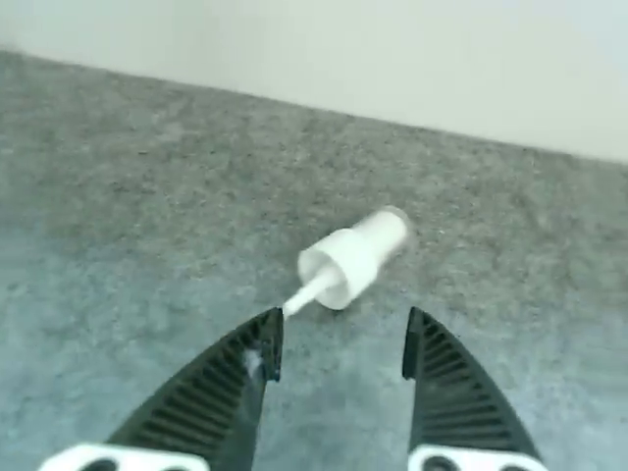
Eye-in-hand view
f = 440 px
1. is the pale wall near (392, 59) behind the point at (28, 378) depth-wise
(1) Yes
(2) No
1
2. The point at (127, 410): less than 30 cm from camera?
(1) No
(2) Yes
2
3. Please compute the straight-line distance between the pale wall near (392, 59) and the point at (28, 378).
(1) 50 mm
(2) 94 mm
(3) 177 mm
3
